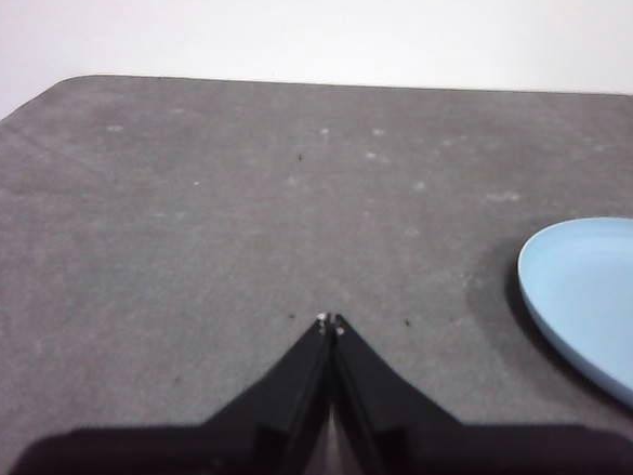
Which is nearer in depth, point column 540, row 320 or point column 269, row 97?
Point column 540, row 320
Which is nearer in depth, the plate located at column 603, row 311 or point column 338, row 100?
The plate located at column 603, row 311
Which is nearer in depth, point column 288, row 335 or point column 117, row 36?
Point column 288, row 335
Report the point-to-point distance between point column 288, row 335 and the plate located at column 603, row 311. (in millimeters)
204 mm
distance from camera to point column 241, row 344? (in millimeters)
287 mm
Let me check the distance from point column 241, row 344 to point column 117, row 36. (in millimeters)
603 mm
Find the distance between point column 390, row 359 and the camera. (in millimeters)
281 mm
